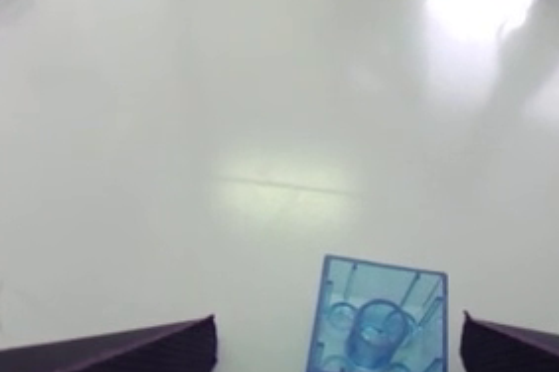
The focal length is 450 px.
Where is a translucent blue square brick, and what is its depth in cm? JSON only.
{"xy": [380, 327], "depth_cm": 10.8}
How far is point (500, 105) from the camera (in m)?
0.202
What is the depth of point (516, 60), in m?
0.235
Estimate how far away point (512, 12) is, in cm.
28.0
